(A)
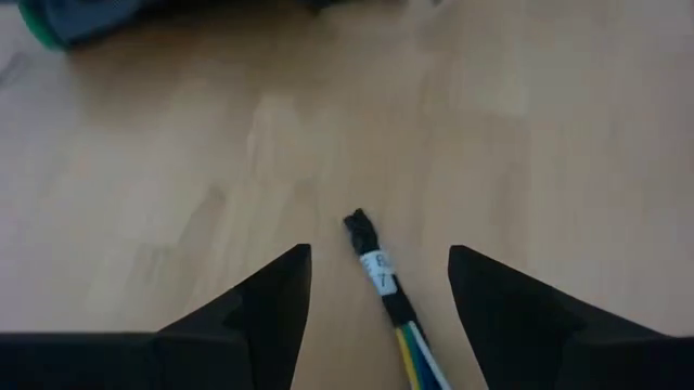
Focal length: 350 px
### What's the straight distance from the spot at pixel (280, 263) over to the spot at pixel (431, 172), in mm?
88 mm.

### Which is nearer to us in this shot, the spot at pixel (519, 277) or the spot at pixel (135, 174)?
The spot at pixel (519, 277).

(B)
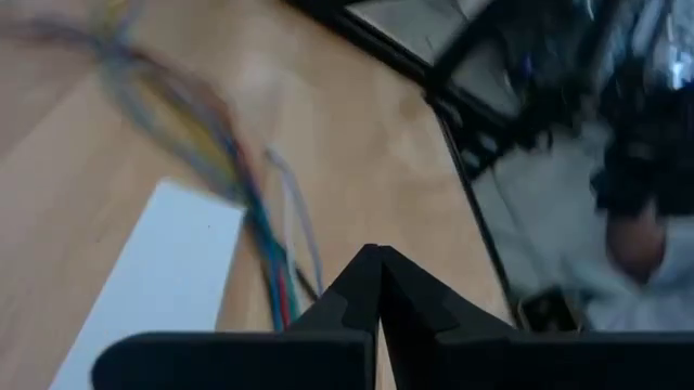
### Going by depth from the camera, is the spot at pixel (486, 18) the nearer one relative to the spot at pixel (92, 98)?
No.

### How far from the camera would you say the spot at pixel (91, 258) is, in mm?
160 mm.

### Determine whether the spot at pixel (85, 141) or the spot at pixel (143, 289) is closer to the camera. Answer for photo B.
The spot at pixel (143, 289).

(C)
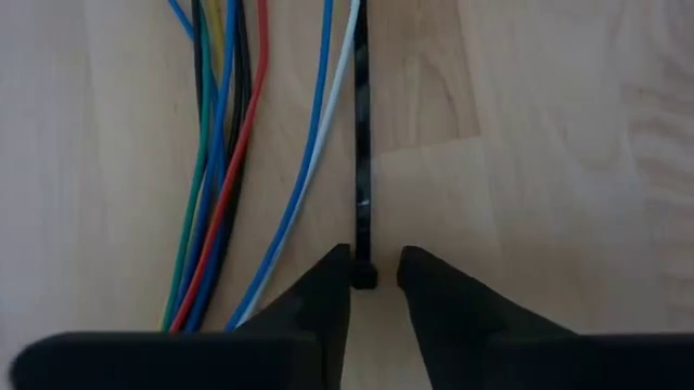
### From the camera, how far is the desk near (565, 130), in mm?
100 mm.

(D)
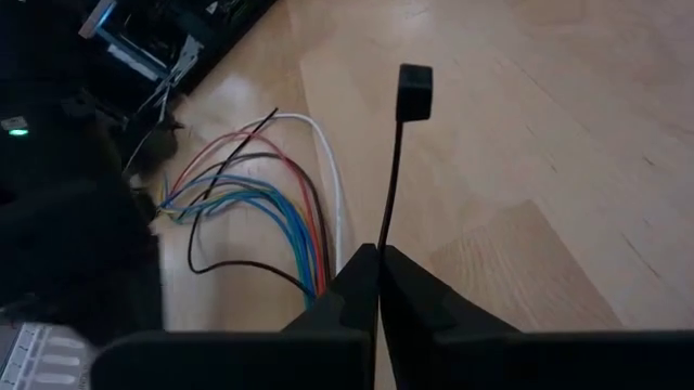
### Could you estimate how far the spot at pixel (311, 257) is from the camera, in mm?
168 mm.

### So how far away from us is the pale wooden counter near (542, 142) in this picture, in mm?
117 mm.

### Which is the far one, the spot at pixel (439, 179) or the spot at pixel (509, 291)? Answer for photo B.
The spot at pixel (439, 179).

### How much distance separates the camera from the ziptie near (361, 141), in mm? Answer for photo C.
105 mm.

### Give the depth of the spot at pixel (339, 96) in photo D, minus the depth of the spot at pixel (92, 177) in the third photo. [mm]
97 mm.

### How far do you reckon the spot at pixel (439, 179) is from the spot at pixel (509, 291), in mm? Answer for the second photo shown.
144 mm.

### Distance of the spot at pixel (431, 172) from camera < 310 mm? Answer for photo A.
Yes.

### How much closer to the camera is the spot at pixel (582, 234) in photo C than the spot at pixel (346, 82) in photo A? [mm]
74 mm.

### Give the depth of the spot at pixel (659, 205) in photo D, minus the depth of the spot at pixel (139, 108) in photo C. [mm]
-26 mm.

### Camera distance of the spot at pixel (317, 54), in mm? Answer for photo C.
108 mm.

